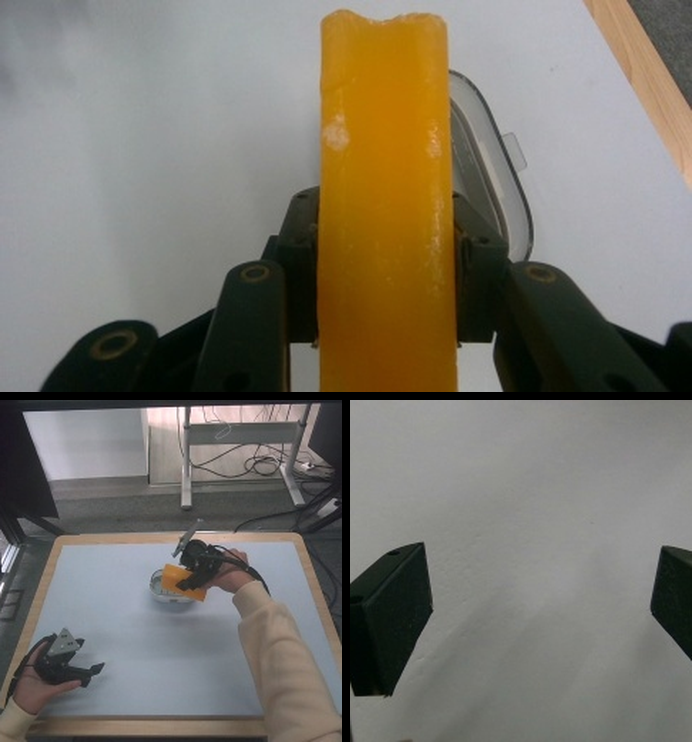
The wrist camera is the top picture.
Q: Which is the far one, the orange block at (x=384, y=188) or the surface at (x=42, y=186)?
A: I'd go with the surface at (x=42, y=186).
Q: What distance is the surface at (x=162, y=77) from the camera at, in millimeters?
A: About 239 mm from the camera.
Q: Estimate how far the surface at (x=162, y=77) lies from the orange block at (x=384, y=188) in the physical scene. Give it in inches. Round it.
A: Roughly 9 in in a straight line.
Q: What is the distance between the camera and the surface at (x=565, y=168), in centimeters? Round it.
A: Its depth is about 25 cm.
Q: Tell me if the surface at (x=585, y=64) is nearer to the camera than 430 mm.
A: yes
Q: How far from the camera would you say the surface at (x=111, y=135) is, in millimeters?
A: 228 mm.
